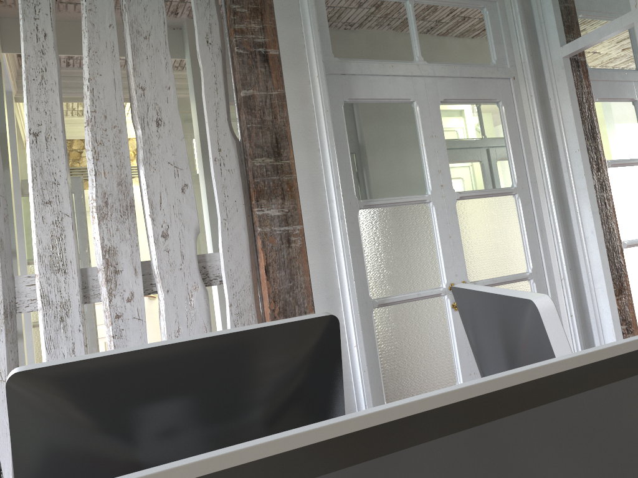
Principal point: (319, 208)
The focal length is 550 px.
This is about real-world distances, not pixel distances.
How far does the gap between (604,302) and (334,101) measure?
1574 mm

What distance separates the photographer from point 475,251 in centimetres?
252

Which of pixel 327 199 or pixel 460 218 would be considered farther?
pixel 460 218

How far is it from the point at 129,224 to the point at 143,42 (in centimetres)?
67

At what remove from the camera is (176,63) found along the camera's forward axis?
4.26m

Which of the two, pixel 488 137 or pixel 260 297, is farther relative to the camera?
pixel 488 137

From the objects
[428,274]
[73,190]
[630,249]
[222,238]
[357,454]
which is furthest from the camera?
[73,190]

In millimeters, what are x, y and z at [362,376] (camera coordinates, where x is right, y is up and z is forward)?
(165, -642, 2099)

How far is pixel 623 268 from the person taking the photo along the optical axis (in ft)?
8.89

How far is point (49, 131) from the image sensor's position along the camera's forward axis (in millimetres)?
1838

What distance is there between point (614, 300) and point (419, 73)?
1.40 meters

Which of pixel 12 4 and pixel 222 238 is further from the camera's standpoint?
pixel 12 4

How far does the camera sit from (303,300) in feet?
6.80

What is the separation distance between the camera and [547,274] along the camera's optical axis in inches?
104

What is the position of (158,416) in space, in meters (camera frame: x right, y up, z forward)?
(-0.22, -0.29, 0.77)

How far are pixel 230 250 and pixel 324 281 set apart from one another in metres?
0.38

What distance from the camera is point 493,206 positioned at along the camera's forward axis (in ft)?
8.53

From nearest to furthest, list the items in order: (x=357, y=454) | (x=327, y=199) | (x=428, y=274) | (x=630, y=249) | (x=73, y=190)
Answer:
(x=357, y=454) → (x=327, y=199) → (x=428, y=274) → (x=630, y=249) → (x=73, y=190)

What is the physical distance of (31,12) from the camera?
6.14ft

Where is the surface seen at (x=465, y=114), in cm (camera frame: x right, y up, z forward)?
(69, 44, 261)

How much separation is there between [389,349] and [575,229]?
1.14 meters

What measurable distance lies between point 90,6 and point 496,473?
2075 mm

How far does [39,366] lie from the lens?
726 mm
